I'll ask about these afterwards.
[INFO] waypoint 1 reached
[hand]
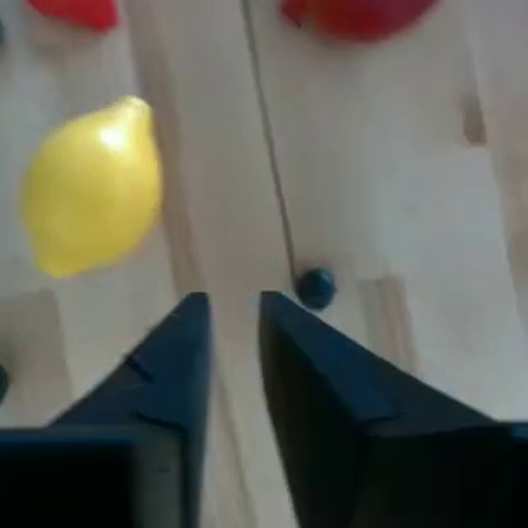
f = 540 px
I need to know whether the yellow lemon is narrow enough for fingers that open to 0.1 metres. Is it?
Yep.

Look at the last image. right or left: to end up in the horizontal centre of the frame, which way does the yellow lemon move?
right

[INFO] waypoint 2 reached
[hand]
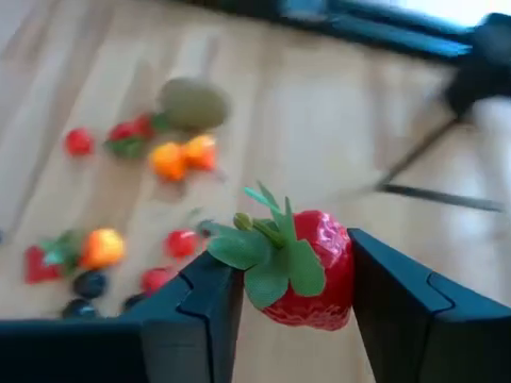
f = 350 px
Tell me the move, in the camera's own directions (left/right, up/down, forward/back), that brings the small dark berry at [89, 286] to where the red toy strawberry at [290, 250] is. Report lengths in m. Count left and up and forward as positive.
(-0.140, 0.057, -0.172)

